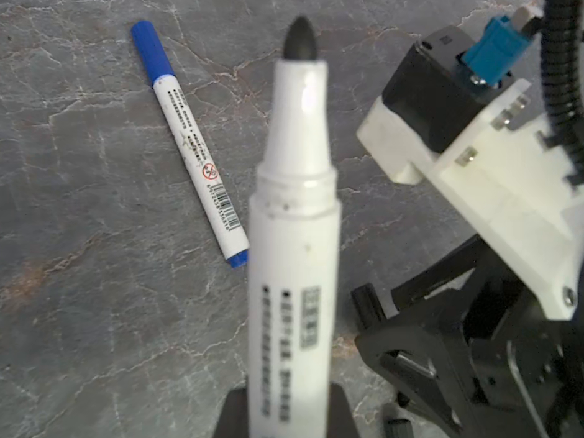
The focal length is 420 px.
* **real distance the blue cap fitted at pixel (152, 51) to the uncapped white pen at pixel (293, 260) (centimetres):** 19.9
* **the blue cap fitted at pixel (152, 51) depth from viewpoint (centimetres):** 22.1
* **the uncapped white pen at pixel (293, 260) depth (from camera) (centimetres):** 6.3
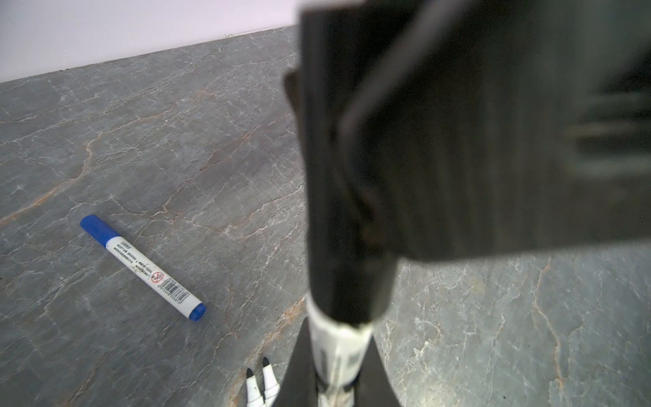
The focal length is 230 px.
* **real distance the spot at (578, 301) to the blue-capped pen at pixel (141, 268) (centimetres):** 46.7
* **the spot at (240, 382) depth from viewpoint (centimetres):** 18.1
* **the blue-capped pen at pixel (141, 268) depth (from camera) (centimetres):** 19.5
